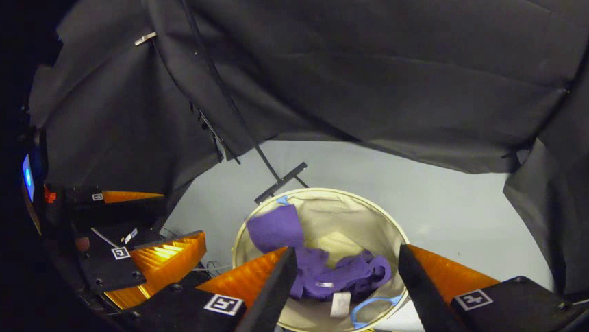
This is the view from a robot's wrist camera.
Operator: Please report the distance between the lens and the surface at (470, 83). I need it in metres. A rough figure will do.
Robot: 0.49 m
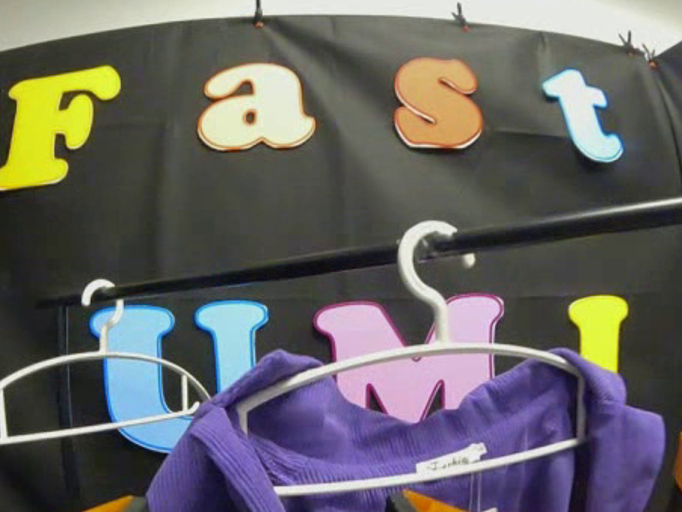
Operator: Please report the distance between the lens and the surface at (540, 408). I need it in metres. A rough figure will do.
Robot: 0.38 m
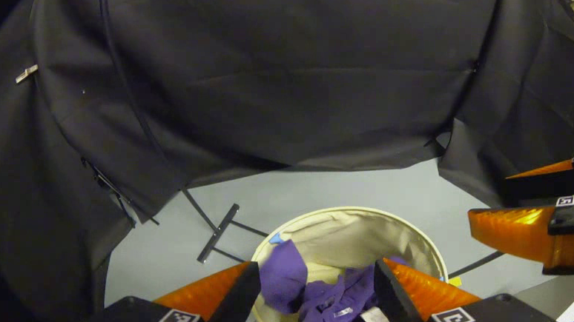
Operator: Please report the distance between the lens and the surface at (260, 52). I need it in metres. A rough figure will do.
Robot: 0.59 m
